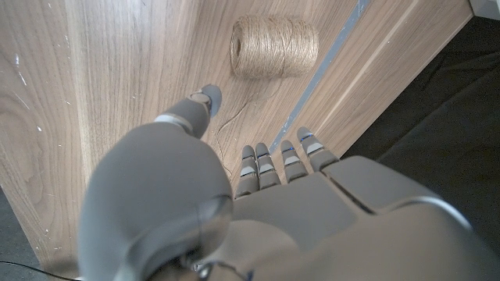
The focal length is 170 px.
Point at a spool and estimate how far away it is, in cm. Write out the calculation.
Location: (273, 51)
Endpoints: (230, 46), (317, 46)
Size in the image = 317 - 230 = 87 px
Physical size ≈ 11.7 cm
Depth = focal length * physical size / size in the image = 170 * 11.7 / 87 = 22.9 cm
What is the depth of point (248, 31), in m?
0.204
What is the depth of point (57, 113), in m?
0.247
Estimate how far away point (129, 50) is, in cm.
22.6
